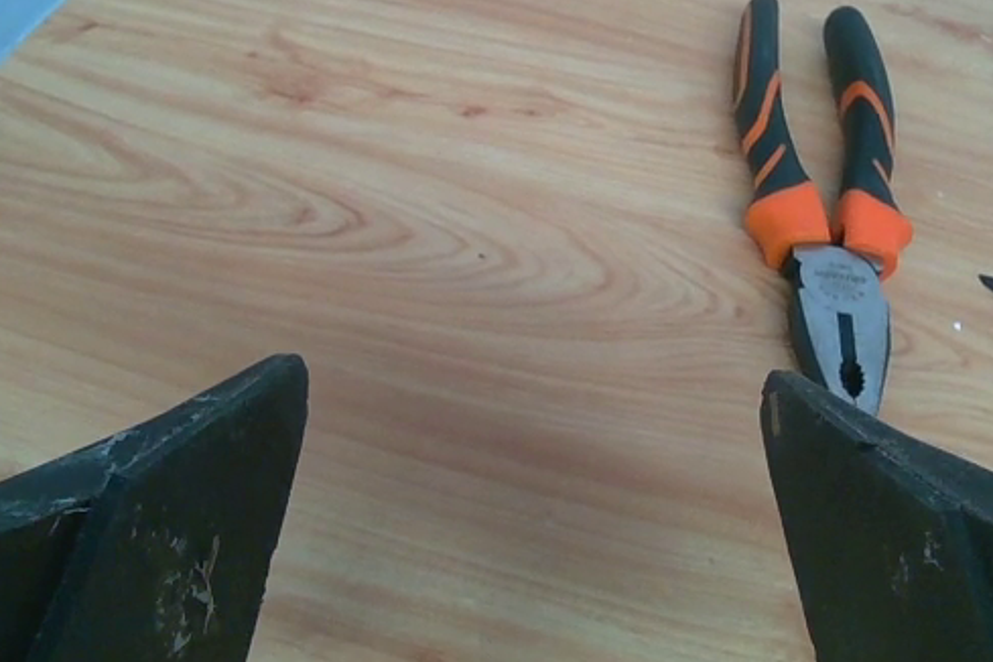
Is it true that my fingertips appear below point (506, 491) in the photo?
no

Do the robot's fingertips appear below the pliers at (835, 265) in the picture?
yes

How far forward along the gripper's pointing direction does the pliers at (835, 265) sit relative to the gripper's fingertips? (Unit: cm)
8.7 centimeters

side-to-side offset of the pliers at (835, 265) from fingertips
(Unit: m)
0.095 meters to the right

